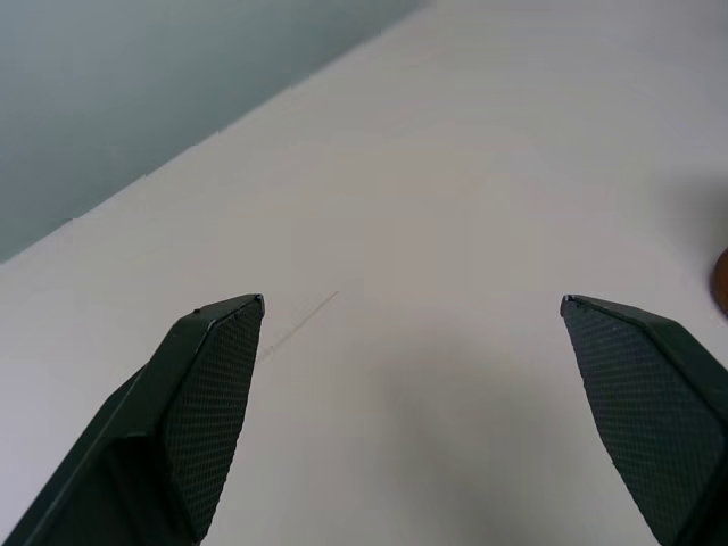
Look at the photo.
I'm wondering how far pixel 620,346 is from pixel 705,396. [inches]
0.8 inches
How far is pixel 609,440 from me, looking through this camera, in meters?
0.085 meters
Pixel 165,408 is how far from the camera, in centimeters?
5.9 centimeters
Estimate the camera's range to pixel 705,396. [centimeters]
6.0 centimeters
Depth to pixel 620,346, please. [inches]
3.1 inches
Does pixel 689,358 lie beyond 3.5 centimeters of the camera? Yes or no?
yes
